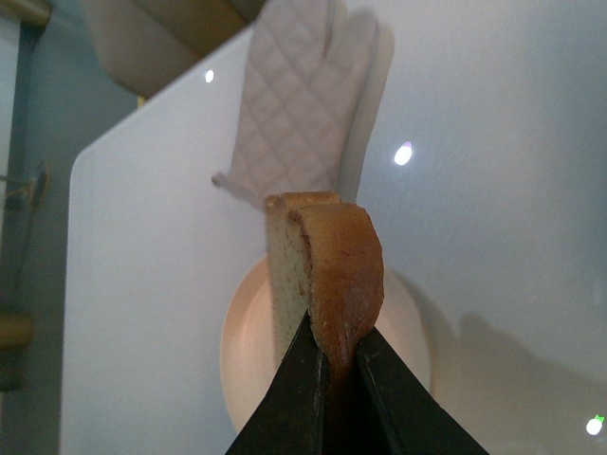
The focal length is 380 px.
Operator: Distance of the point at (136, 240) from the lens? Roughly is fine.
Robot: approx. 0.58 m
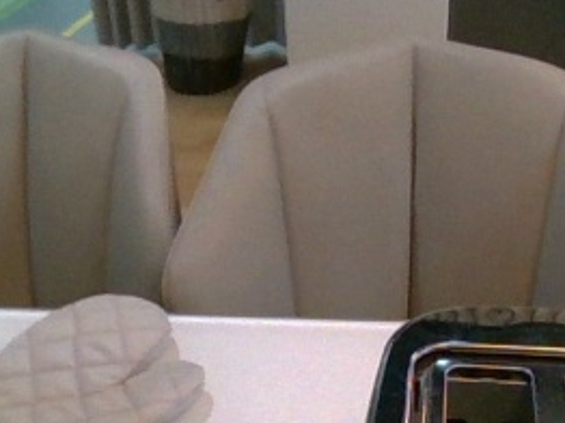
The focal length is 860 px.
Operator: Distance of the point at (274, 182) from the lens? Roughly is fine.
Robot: approx. 0.88 m
